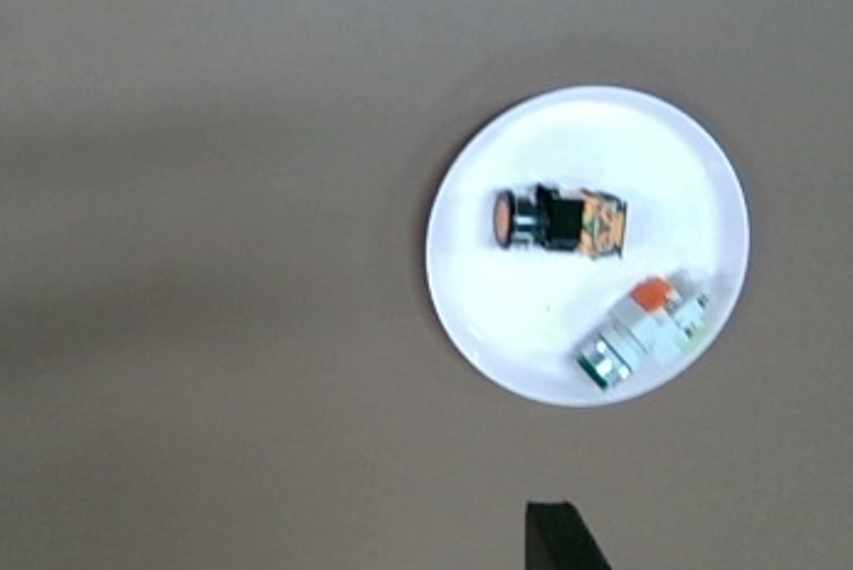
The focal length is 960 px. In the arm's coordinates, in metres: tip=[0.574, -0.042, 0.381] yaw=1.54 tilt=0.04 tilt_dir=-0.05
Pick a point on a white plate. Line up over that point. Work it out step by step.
White plate: at (516, 309)
Where the gripper would land: (280, 176)
Offset right in the image ≈ 0.136 m
Offset up in the image ≈ -0.080 m
Image right, in the arm's axes = (cos(yaw), sin(yaw)) = (cos(1.54), sin(1.54)) = (0.031, 1.000)
Image up, in the arm's axes = (-sin(yaw), cos(yaw)) = (-1.000, 0.031)
Move = offset right × image right + offset up × image up = 0.136 × (0.031, 1.000) + (-0.080) × (-1.000, 0.031) = (0.084, 0.134) m
Goal = tip + move = (0.574, -0.042) + (0.084, 0.134) = (0.658, 0.092) m
Distance to move = √(0.084² + 0.134²) = 0.158 m
Lined up before the move (within 0.02 m)? 0.158 ≥ 0.02, so no
